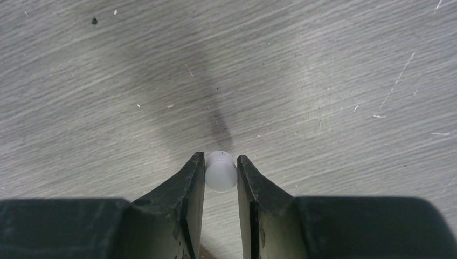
Q1. gap between jaw tips and the small white cylinder? Reply in plain English.
A1. Straight-line range from the fingertips to the small white cylinder: 0.012 meters.

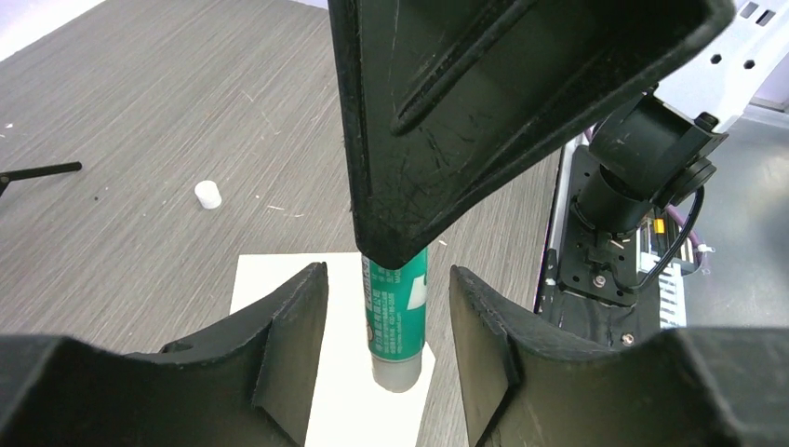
Q2. gap between jaw tips and the green glue stick? Reply in plain English.
A2. Straight-line range from the fingertips to the green glue stick: 0.043 meters.

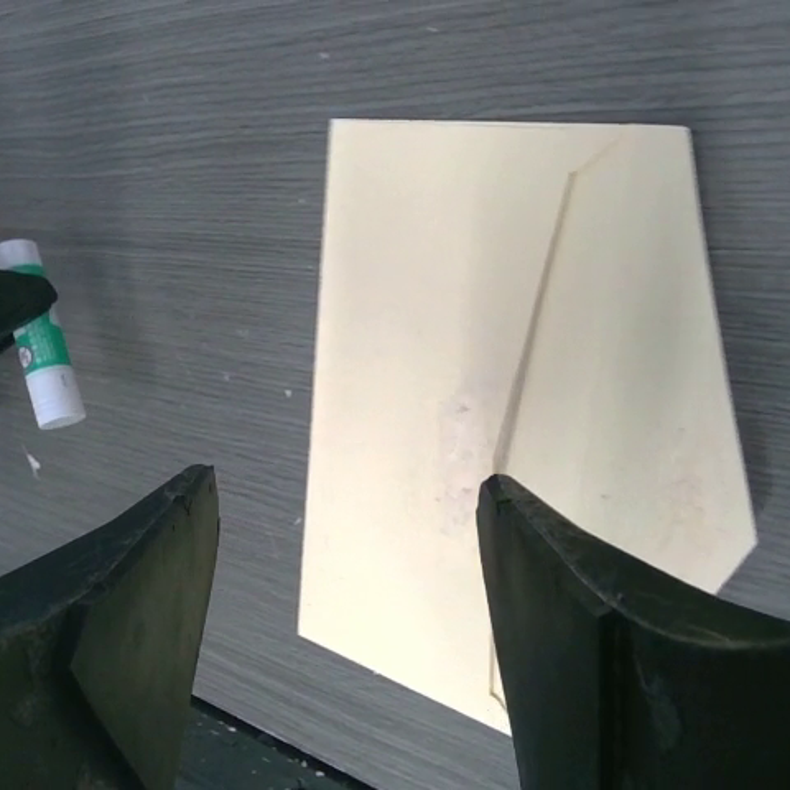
Q3. gap between jaw tips and the glue stick? Reply in plain English.
A3. Straight-line range from the fingertips to the glue stick: 0.203 meters.

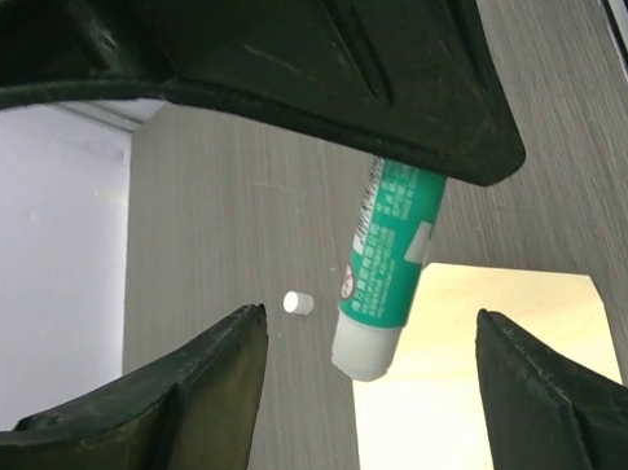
Q4. gap between jaw tips and the green glue stick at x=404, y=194? Reply in plain English.
A4. Straight-line range from the fingertips to the green glue stick: 0.037 meters.

